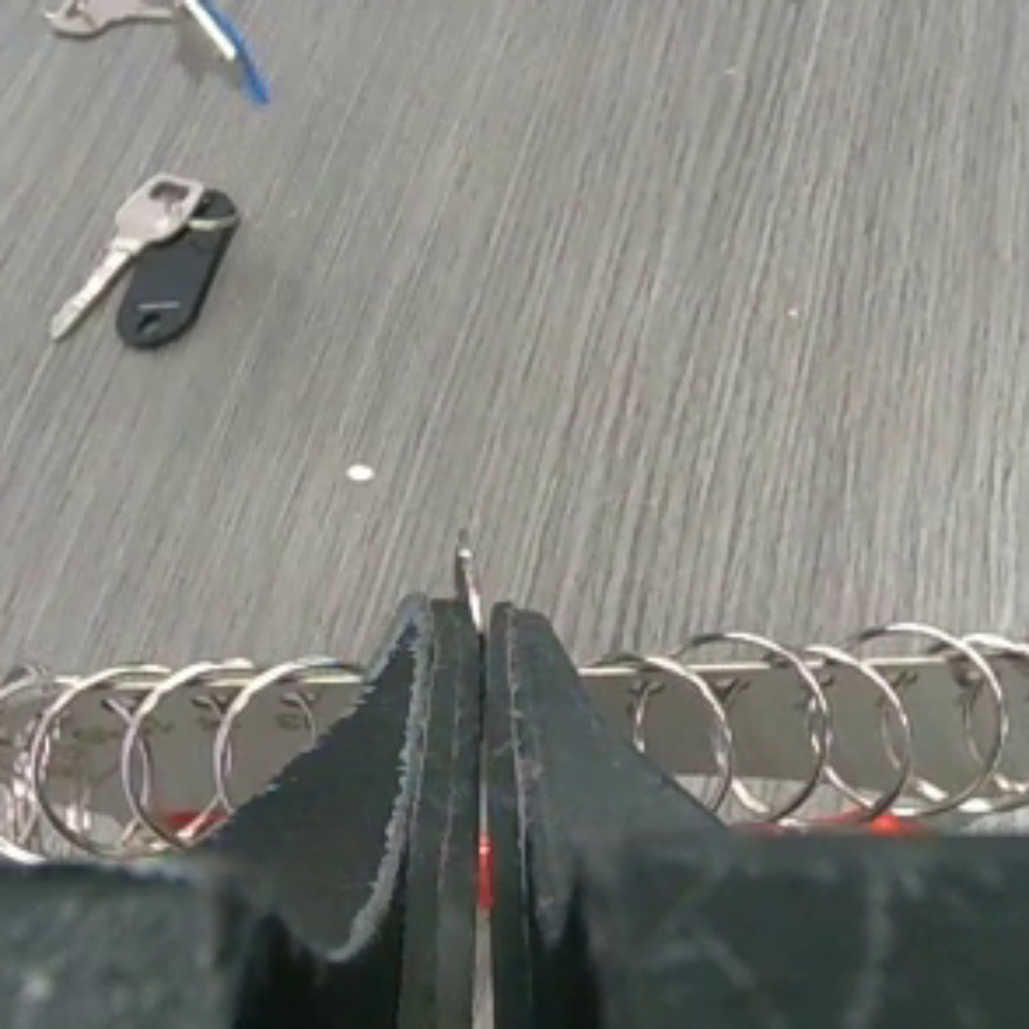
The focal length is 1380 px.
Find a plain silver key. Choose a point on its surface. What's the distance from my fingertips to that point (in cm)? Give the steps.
Where the fingertips would meet: pixel (479, 634), depth ≈ 14.9 cm
Plain silver key: pixel (152, 215), depth ≈ 34.5 cm
Ahead = object depth - fingertip depth = 34.5 - 14.9 = 19.6 cm
Right of the fingertips ≈ -8.7 cm
Down from the fingertips ≈ -8.1 cm
Straight-line distance = √(ahead² + right² + down²) = √(19.6² + (-8.7)² + (-8.1)²) = 22.9 cm
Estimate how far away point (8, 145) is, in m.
0.378
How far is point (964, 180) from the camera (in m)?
0.294
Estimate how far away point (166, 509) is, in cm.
29.6
